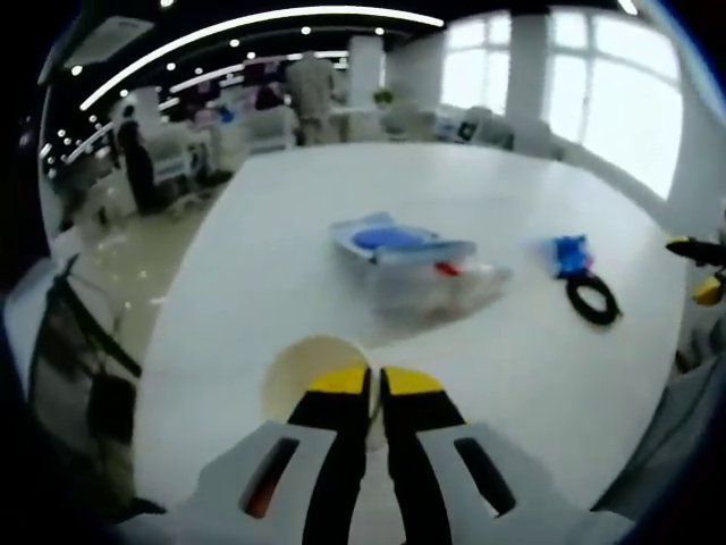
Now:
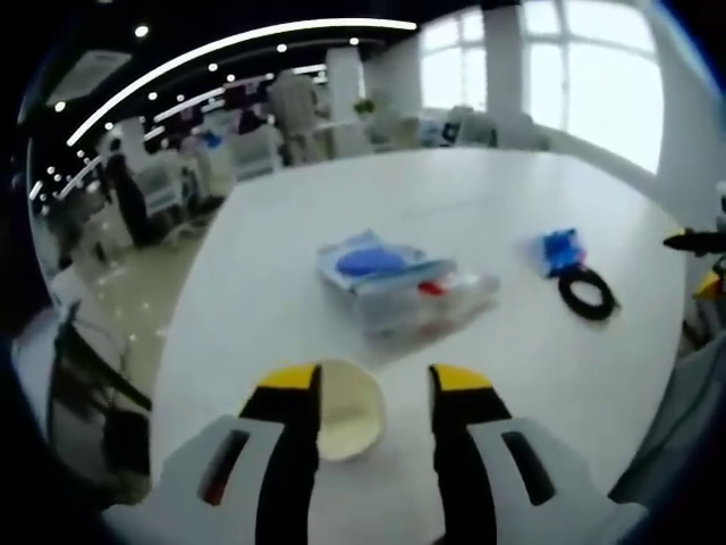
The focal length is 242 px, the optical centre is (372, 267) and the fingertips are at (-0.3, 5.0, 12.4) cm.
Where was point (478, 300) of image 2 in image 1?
[488, 289]
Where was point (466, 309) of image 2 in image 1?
[477, 297]
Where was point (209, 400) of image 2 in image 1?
[205, 371]
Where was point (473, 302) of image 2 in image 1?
[484, 291]
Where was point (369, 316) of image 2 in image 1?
[383, 290]
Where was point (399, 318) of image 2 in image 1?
[411, 296]
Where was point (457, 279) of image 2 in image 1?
[472, 265]
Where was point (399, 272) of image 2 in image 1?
[419, 248]
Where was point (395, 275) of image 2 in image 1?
[415, 250]
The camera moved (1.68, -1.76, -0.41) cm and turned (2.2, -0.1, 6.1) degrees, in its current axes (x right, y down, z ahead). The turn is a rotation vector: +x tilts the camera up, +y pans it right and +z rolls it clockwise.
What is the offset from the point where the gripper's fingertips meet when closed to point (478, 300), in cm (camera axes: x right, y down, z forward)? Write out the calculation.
In image 1: (488, 289)
Lens distortion: too large to triangulate
Estimated depth ≈ 27.0 cm
Right of the camera ≈ 12.8 cm
Down from the camera ≈ 4.0 cm
Offset = (right, down, depth) - fingertips = (12.8, 4.0, 27.0) - (-0.3, 5.0, 12.4) = (13.1, -1.0, 14.6) cm
Between the fingers? no
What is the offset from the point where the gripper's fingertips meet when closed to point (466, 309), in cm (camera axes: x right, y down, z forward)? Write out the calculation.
In image 1: (477, 297)
Lens distortion: too large to triangulate
Estimated depth ≈ 26.8 cm
Right of the camera ≈ 11.2 cm
Down from the camera ≈ 5.0 cm
Offset = (right, down, depth) - fingertips = (11.2, 5.0, 26.8) - (-0.3, 5.0, 12.4) = (11.5, 0.0, 14.4) cm
Between the fingers? no
